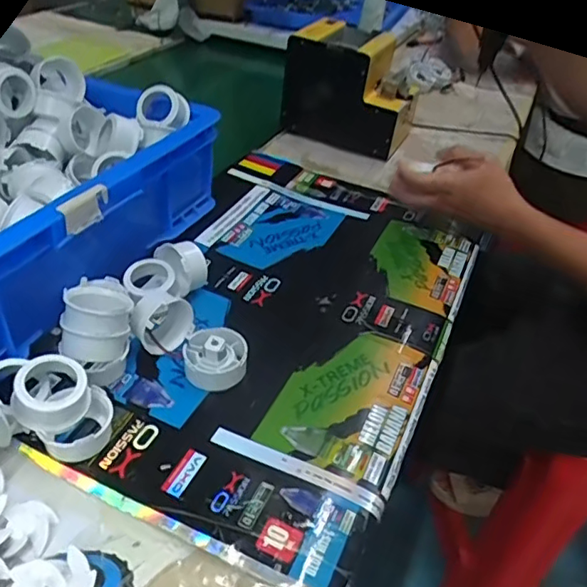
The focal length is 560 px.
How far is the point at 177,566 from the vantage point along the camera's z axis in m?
0.358

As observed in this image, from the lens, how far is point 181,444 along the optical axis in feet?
1.412

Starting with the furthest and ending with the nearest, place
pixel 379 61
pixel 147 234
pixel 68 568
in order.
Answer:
pixel 379 61 > pixel 147 234 > pixel 68 568

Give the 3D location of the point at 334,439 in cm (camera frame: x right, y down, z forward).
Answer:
(3.2, 11.4, 43.7)

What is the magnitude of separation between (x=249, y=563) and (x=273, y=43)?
1.123m

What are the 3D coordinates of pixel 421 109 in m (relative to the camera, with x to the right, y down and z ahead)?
(0.262, -0.378, 1.144)

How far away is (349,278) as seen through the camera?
23.23 inches

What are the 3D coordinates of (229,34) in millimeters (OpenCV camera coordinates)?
(-141, -575, 1236)

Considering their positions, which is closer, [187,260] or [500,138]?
[187,260]

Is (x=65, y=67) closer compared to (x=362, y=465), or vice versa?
(x=362, y=465)

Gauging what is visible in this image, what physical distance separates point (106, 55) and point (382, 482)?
1.001 m

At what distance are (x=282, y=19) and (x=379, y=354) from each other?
1.039 meters

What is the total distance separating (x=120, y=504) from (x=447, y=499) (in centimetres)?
78.8

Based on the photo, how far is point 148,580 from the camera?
35.1cm

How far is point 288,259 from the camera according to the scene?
62.4 cm

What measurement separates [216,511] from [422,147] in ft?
2.170

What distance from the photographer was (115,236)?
563mm

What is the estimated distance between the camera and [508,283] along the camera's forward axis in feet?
2.841

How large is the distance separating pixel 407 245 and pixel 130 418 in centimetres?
36.8

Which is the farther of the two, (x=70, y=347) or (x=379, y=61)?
(x=379, y=61)

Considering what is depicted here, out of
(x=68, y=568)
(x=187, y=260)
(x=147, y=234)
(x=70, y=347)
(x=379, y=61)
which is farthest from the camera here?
(x=379, y=61)

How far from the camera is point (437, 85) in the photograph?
1119 millimetres

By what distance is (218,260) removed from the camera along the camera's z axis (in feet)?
2.034
